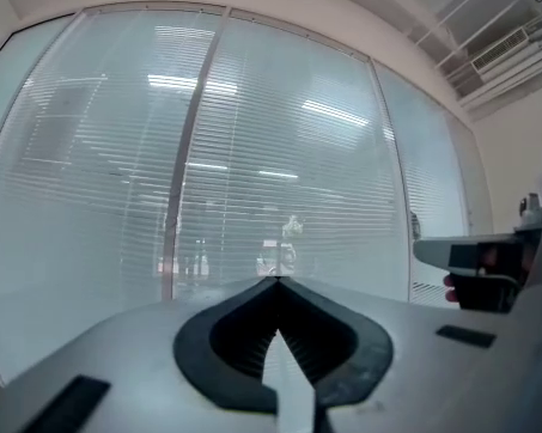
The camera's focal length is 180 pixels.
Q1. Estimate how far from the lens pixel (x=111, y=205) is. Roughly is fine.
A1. around 540 mm

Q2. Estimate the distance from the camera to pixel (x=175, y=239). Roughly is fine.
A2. around 592 mm

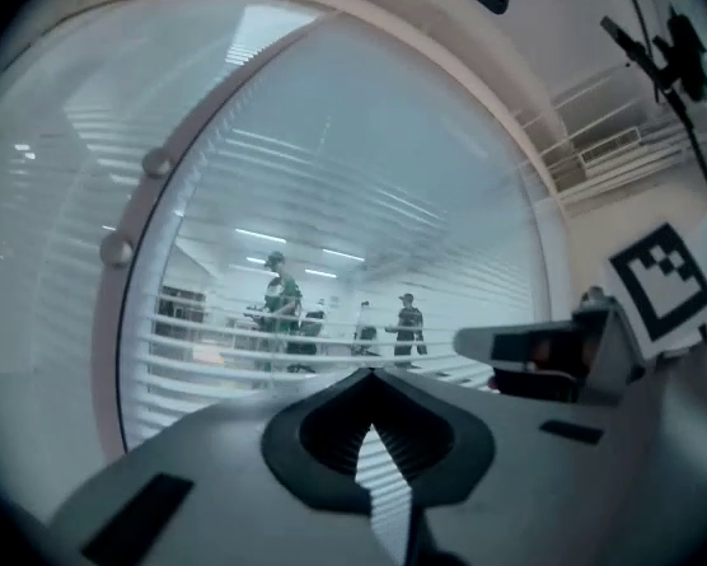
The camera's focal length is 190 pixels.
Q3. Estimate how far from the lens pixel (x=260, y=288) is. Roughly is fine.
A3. around 204 mm

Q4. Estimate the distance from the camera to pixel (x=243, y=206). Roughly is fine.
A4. around 204 mm

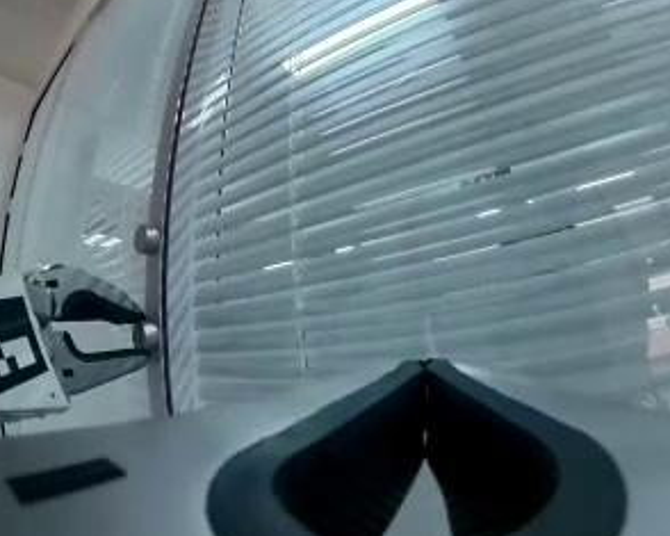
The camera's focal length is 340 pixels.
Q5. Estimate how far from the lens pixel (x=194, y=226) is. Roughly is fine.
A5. around 351 mm

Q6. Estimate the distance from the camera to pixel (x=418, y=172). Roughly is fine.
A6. around 210 mm

